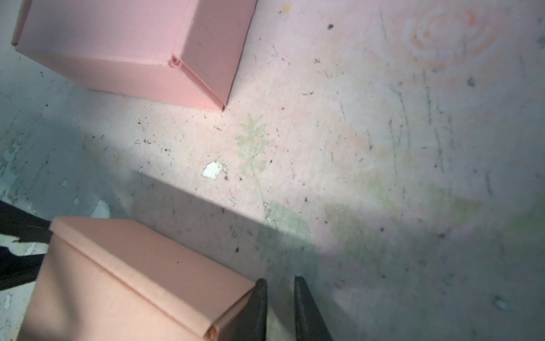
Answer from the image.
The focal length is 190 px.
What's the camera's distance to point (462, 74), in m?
0.090 m.
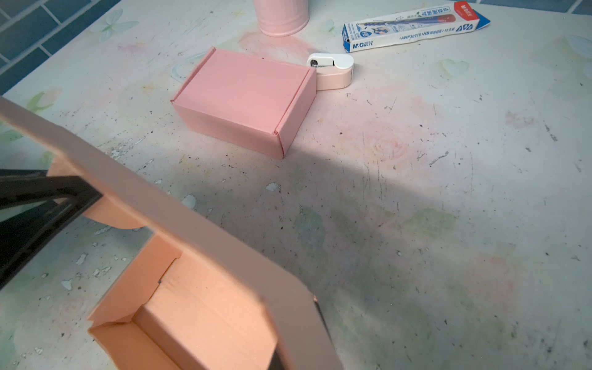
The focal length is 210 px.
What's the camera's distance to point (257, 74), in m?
0.260 m.
